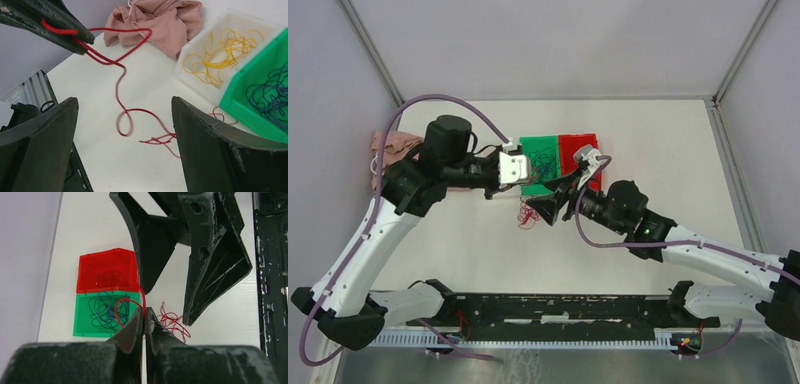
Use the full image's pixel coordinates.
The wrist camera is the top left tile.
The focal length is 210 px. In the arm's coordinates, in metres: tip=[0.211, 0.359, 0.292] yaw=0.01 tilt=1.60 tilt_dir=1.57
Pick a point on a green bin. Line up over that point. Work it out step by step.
Green bin: at (249, 75)
Going straight down, the gripper lands at: (187, 190)
Gap right in the image ~ 0.147 m
Gap up in the image ~ 0.153 m
Image right, in the arm's axes = (cos(yaw), sin(yaw)) = (cos(0.01), sin(0.01)) = (1.000, 0.010)
Image up, in the arm's axes = (-sin(yaw), cos(yaw)) = (-0.010, 1.000)
Move = gap right * image right + gap up * image up = 0.147 * (1.000, 0.010) + 0.153 * (-0.010, 1.000) = (0.145, 0.154) m
Goal = tip + move = (0.211, 0.359) + (0.145, 0.154) = (0.356, 0.513) m
Distance to move = sqrt(0.145**2 + 0.154**2) = 0.212 m
Lined up already (within 0.02 m)? 0.212 >= 0.02, so no
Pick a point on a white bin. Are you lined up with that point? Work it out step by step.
White bin: at (255, 22)
Going straight down, the gripper lands at: (187, 190)
Gap right in the image ~ 0.196 m
Gap up in the image ~ 0.261 m
Image right, in the arm's axes = (cos(yaw), sin(yaw)) = (cos(0.01), sin(0.01)) = (1.000, 0.010)
Image up, in the arm's axes = (-sin(yaw), cos(yaw)) = (-0.010, 1.000)
Move = gap right * image right + gap up * image up = 0.196 * (1.000, 0.010) + 0.261 * (-0.010, 1.000) = (0.193, 0.263) m
Goal = tip + move = (0.211, 0.359) + (0.193, 0.263) = (0.404, 0.622) m
Distance to move = sqrt(0.193**2 + 0.263**2) = 0.326 m
Lined up (within 0.02 m)? 0.326 >= 0.02, so no
